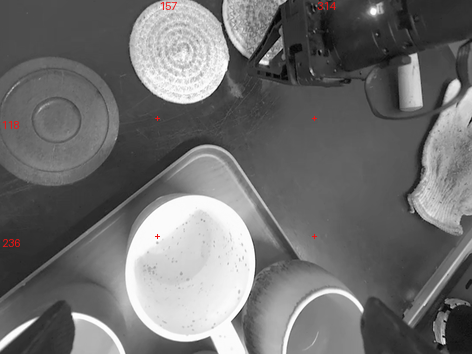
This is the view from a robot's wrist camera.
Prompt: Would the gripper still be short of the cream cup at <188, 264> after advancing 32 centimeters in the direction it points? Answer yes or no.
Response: no

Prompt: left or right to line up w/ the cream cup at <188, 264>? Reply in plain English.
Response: From what I can see, left.

